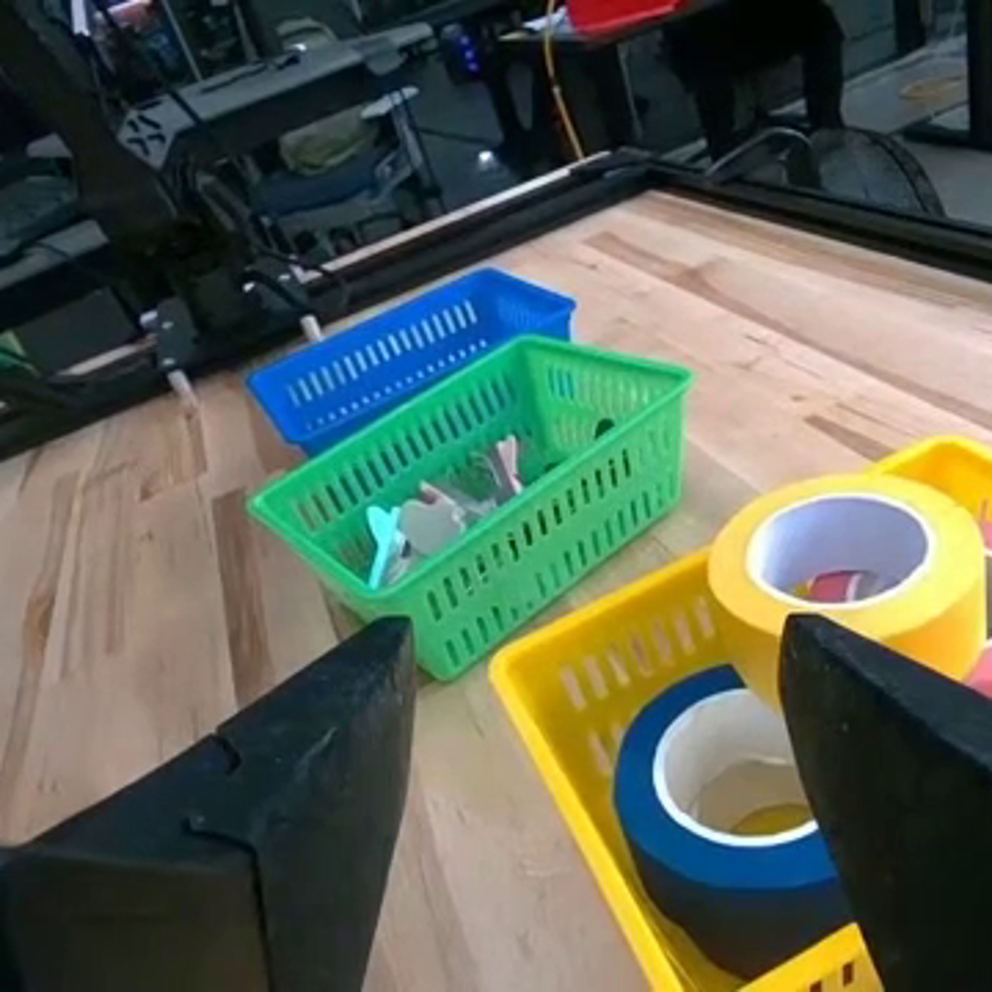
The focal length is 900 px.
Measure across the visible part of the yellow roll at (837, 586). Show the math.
Physical size ≈ 5.5 cm
Edge pixels: (720, 604), (982, 565)
Apparent size = √((982 - 720)² + (604 - 565)²) = 265 px
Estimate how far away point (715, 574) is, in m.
0.212
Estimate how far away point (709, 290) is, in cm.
54.8
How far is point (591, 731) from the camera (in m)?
0.253
